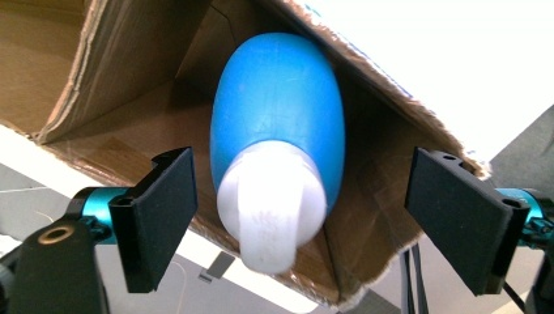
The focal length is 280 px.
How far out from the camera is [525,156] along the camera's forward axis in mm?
355

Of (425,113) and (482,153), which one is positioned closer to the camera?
(425,113)

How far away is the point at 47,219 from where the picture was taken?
34.5cm

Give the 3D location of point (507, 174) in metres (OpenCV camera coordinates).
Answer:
(0.300, 0.023, 0.366)

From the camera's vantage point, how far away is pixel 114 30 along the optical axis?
0.354ft

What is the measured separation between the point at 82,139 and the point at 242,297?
0.34m

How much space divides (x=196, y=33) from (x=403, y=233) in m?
0.23

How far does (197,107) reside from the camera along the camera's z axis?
0.24 meters

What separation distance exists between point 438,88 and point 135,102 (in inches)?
9.89

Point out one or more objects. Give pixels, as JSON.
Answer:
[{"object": "blue bottle", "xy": [277, 110]}]

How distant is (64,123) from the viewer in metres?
0.11

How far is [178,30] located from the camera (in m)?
0.20

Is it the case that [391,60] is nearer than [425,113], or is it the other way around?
[425,113]

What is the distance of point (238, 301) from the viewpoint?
1.296 ft

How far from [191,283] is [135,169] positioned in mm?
311

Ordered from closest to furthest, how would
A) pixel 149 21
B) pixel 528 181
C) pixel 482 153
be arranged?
pixel 149 21 < pixel 482 153 < pixel 528 181

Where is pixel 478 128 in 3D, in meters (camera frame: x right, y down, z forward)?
(0.195, -0.027, 0.272)

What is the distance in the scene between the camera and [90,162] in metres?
0.12
